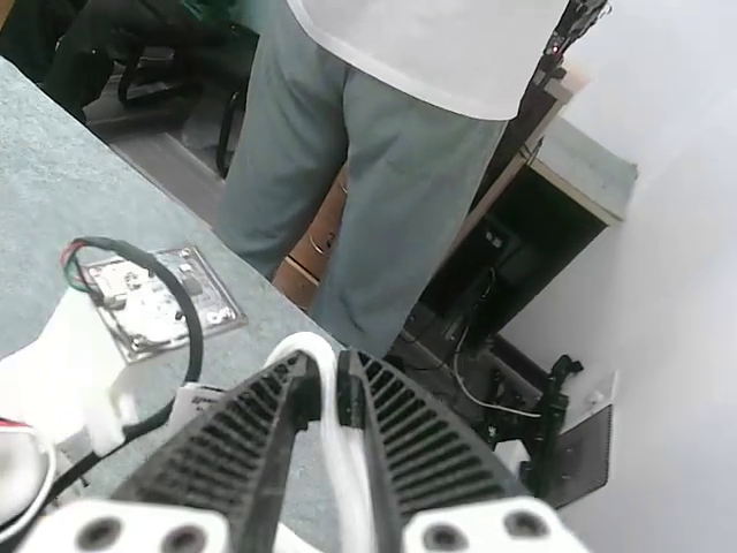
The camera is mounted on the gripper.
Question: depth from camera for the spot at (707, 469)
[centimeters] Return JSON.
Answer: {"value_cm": 83.4}

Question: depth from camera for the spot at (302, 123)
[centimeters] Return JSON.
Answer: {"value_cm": 72.3}

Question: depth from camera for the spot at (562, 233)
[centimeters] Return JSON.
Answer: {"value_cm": 139.6}

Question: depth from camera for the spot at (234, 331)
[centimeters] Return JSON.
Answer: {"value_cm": 52.3}

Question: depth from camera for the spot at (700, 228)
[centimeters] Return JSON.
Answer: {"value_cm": 127.8}

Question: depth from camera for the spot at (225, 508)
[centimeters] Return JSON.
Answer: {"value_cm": 8.0}

